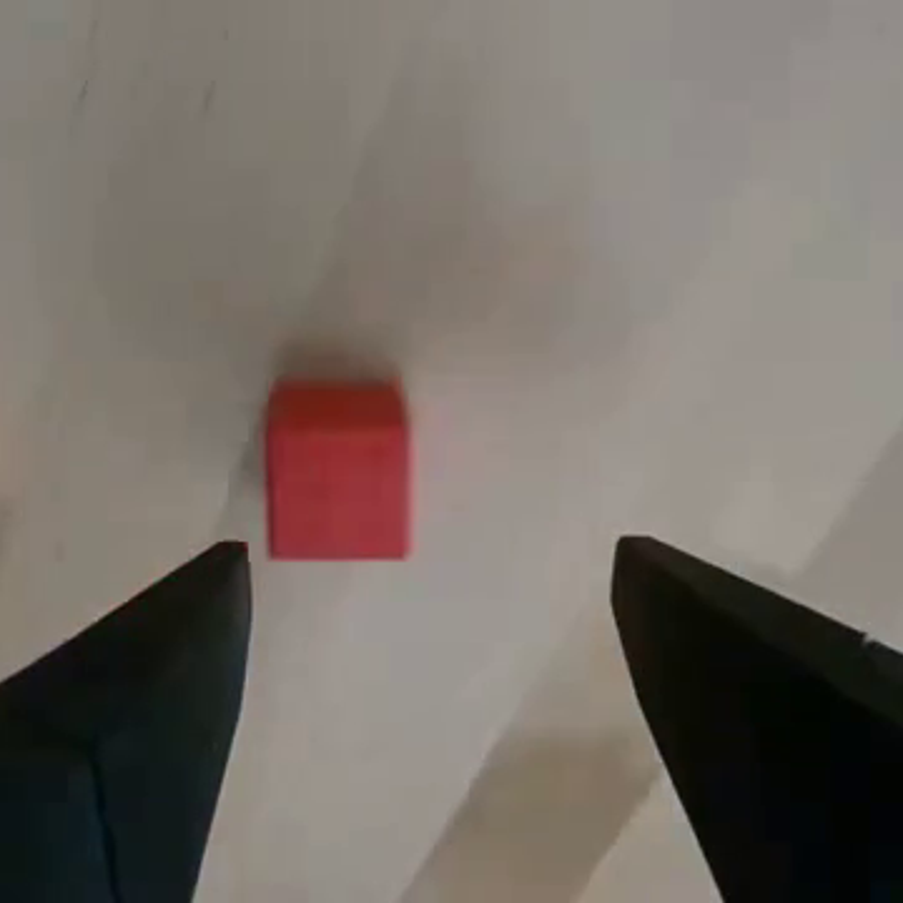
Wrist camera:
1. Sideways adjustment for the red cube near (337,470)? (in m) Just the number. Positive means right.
-0.013
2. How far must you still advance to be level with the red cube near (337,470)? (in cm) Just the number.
5.6
